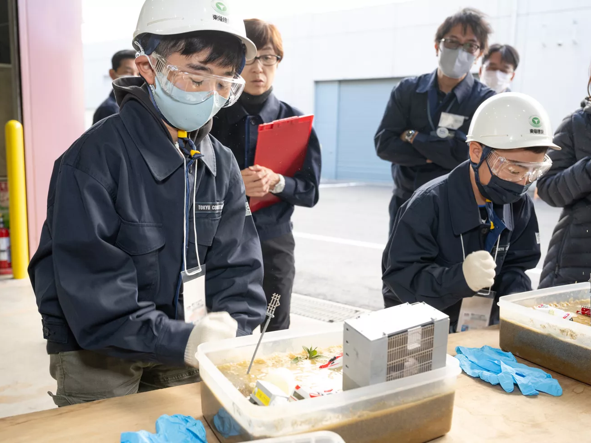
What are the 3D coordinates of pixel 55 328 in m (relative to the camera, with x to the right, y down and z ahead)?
(-0.59, 0.27, 1.37)

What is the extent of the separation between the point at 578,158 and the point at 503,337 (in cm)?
101

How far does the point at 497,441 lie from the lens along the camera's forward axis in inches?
41.9

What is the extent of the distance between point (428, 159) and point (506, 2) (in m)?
9.07

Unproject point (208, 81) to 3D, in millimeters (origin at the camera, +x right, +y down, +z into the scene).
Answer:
(-221, -358, 1396)

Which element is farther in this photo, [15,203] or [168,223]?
[15,203]

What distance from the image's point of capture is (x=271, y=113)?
2.40m

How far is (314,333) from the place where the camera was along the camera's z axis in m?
1.29

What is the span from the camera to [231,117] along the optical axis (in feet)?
7.68

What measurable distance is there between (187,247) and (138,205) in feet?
0.56

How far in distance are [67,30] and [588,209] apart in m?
4.46

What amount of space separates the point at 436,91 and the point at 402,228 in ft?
4.37

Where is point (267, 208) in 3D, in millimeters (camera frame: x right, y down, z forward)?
(-124, -57, 2423)

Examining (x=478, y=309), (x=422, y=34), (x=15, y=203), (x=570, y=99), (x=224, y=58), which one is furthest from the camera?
(x=422, y=34)

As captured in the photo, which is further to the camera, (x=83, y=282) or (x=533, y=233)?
(x=533, y=233)

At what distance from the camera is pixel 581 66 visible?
9.59 metres

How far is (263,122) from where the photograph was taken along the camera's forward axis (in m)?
2.35

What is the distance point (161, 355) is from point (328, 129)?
42.8ft

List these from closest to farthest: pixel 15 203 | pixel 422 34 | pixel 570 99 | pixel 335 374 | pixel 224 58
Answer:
1. pixel 335 374
2. pixel 224 58
3. pixel 15 203
4. pixel 570 99
5. pixel 422 34

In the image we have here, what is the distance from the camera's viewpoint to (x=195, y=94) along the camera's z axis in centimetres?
140

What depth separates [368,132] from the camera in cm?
1326

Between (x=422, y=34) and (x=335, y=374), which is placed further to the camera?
(x=422, y=34)

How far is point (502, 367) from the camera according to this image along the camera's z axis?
1.35 m
